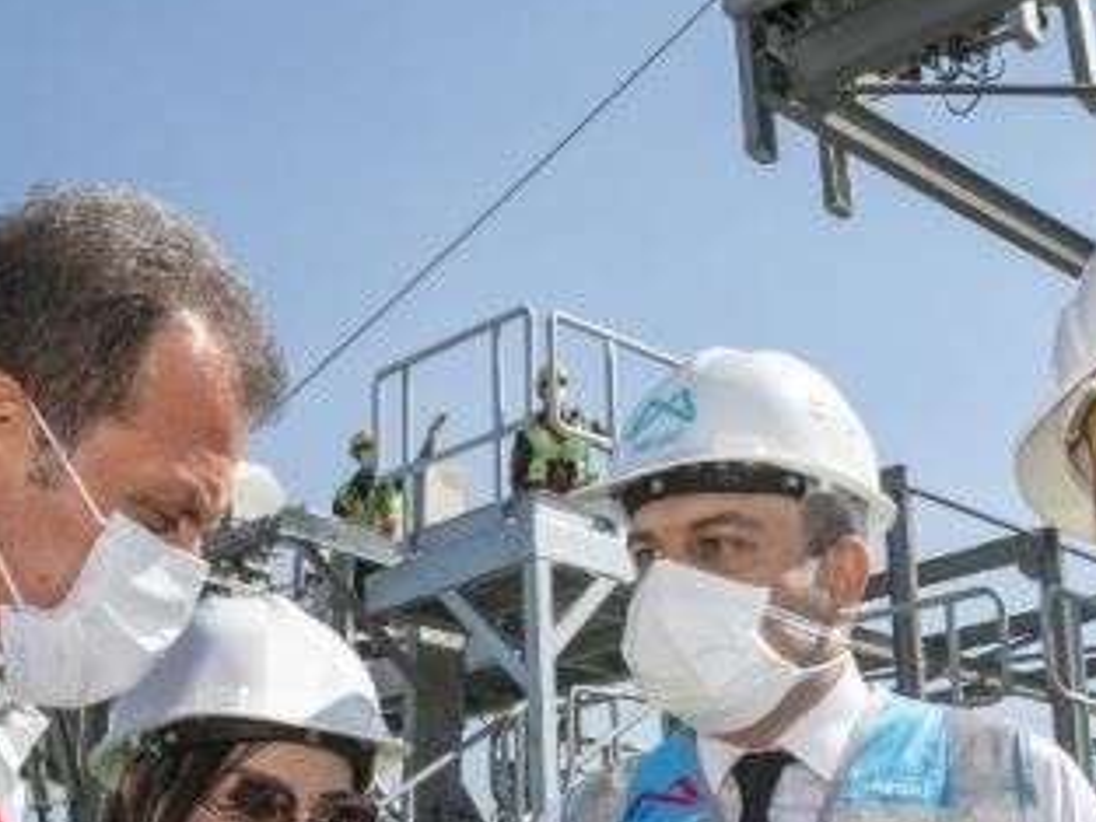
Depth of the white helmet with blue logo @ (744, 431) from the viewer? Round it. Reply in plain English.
The camera is separated from the white helmet with blue logo @ (744, 431) by 2.06 meters.

